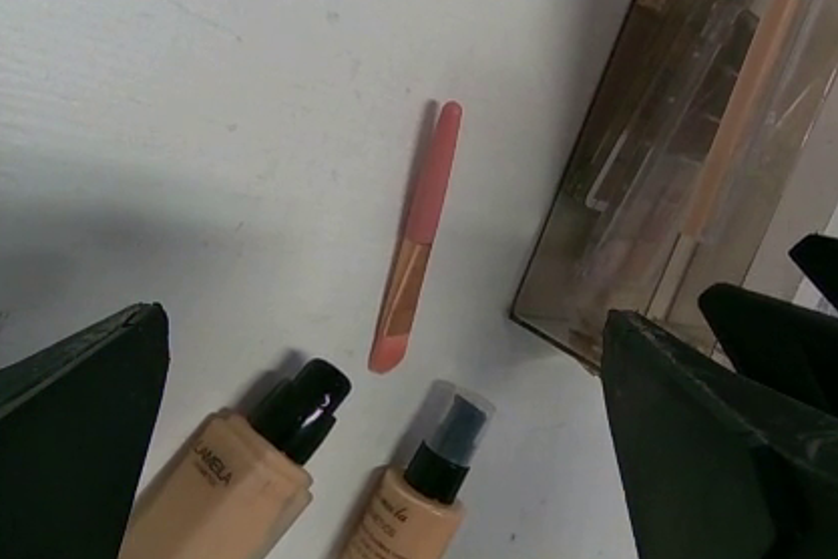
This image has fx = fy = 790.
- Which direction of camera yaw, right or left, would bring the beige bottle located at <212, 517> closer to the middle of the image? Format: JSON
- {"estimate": "left"}
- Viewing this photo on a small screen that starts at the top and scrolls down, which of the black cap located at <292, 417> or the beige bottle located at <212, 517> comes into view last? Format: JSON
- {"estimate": "the beige bottle"}
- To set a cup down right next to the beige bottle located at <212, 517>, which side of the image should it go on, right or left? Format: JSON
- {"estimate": "left"}
